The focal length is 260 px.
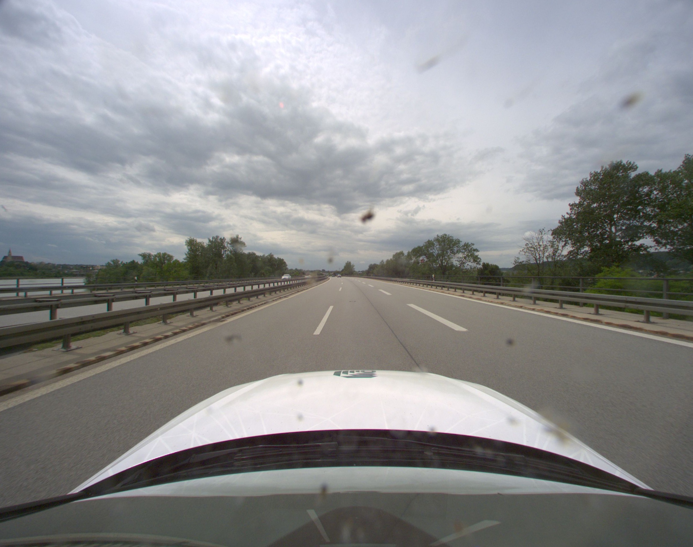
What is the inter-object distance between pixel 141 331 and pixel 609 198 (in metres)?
59.7

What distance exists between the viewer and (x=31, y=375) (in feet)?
12.8

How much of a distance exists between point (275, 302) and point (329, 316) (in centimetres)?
646

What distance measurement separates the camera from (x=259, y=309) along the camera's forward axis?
11845 mm

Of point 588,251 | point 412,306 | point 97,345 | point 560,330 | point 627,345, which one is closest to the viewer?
point 627,345

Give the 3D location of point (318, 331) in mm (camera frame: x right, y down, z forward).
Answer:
(-879, 1559, 6919)

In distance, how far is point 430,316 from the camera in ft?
28.2

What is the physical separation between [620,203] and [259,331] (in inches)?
2221

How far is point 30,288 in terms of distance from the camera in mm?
16005

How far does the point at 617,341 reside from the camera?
5093 mm

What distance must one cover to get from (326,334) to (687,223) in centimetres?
6205

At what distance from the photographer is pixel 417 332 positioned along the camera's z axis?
6.39m

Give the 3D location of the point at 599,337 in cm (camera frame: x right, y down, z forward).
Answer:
(520, 136, 543)

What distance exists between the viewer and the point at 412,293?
17863 millimetres

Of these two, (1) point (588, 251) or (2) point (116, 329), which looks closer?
(2) point (116, 329)

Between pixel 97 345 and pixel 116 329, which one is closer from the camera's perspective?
pixel 97 345

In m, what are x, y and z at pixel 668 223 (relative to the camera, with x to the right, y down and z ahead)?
(44.78, -6.79, 36.60)

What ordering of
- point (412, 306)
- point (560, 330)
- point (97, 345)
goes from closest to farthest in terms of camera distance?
point (97, 345) → point (560, 330) → point (412, 306)

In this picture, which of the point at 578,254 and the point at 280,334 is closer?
the point at 280,334

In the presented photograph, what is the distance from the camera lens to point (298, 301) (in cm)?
1447

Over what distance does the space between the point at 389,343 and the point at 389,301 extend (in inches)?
324

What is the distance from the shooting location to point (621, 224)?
46618 millimetres

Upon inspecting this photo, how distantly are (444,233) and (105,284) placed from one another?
63.4 meters
